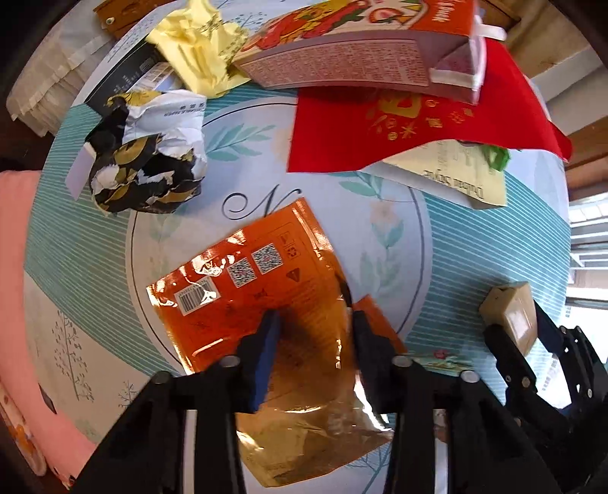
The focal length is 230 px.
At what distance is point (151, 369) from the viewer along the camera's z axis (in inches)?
5.24

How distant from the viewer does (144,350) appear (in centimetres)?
13.3

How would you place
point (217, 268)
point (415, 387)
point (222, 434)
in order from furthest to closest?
point (217, 268), point (415, 387), point (222, 434)

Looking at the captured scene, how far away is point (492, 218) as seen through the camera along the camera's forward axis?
0.15m

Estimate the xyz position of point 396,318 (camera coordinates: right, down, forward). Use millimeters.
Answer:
(54, 37, 143)

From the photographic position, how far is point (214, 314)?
0.422 ft

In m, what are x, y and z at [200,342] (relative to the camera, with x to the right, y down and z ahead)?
(-0.070, 0.050, 0.126)

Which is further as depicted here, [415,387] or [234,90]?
[234,90]

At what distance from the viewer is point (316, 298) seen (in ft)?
0.43

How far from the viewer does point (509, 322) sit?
0.375 ft

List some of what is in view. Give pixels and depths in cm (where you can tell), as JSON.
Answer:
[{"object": "wrinkled yellow sheet", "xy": [198, 49]}, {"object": "printed red-and-white carton", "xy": [361, 49]}, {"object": "red envelope-like sheet", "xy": [410, 125]}, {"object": "orange foil wrapper", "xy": [258, 281], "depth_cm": 13.2}]

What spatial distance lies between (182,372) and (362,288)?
140mm

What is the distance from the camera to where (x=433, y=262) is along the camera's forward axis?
0.478 ft

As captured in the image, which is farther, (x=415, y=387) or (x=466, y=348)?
(x=466, y=348)

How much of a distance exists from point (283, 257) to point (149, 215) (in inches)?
4.13

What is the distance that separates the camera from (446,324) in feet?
0.48

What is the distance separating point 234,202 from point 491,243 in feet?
0.64

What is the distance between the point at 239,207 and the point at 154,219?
6.6cm
